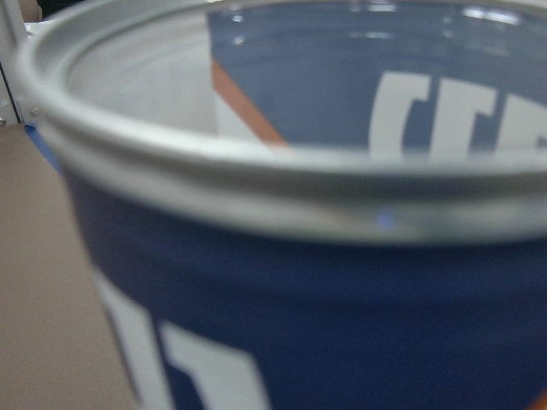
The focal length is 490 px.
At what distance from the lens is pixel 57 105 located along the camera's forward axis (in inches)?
5.60

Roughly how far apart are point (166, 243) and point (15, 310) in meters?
0.223

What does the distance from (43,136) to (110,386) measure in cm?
26.9

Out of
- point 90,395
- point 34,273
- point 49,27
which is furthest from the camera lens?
point 34,273

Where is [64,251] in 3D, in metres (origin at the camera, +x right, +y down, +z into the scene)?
(-0.144, 0.032, 0.341)

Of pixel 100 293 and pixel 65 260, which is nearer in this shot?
pixel 100 293

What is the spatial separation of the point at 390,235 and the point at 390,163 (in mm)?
18

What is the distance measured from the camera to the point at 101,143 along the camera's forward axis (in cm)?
13.0

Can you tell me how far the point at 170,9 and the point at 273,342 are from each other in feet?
0.443

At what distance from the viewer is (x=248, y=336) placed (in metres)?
0.121

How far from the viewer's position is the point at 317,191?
11.4 centimetres

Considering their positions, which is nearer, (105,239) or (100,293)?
(105,239)

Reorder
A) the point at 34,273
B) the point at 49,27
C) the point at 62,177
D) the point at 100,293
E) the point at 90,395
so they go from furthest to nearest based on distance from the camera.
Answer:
the point at 62,177 → the point at 34,273 → the point at 100,293 → the point at 90,395 → the point at 49,27

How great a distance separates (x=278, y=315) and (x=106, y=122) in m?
0.068

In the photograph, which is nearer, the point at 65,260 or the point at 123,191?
the point at 123,191

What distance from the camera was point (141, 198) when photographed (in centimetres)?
12.5

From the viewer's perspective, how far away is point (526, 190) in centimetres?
13.1

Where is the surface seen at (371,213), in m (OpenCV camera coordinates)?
(0.024, 0.002, 0.118)

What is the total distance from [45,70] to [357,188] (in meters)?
0.115

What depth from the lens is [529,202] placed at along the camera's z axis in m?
0.133

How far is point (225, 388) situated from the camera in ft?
0.421

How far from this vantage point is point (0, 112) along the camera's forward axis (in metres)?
0.466

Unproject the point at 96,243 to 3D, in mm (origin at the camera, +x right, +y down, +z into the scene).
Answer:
(-56, 12, 156)
